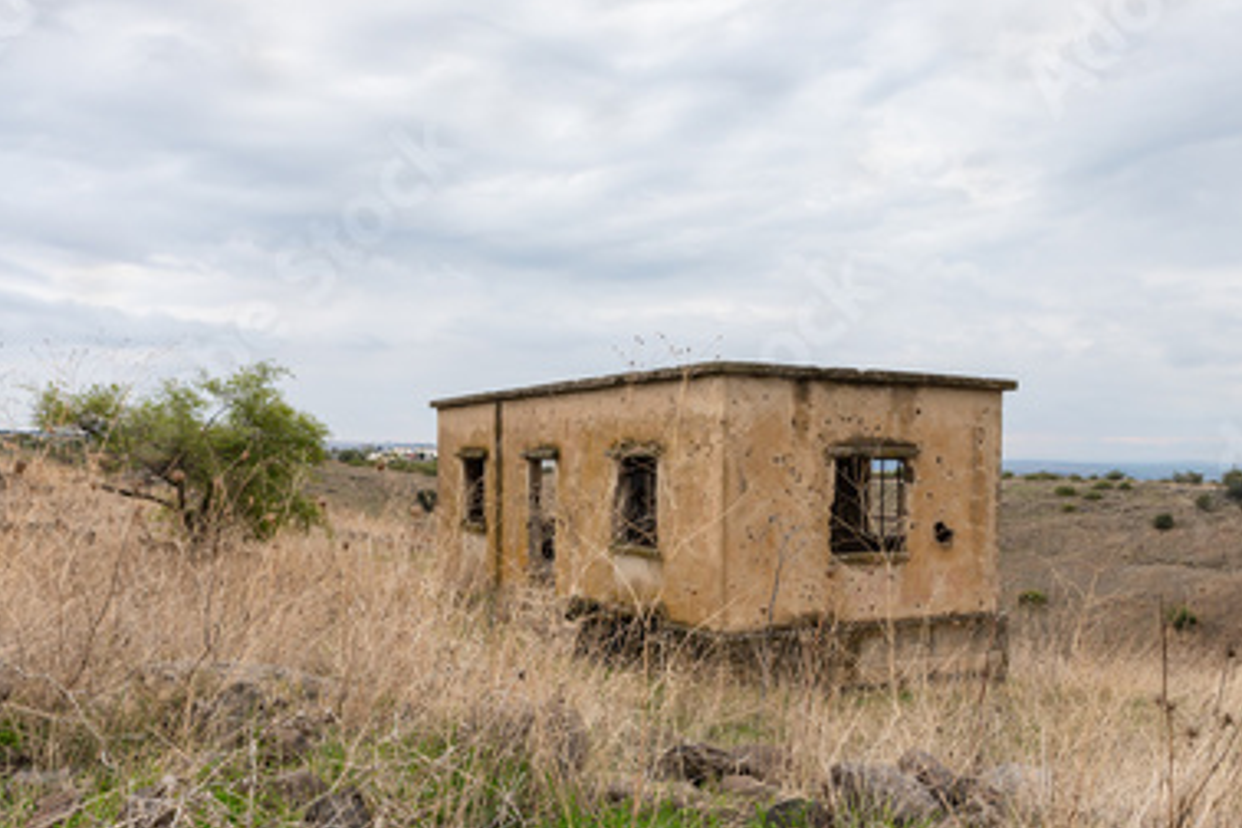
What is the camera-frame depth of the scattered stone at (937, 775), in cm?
410.5
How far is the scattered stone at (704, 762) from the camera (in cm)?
422.7
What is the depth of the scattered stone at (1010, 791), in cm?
384.2
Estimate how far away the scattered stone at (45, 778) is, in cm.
319.5
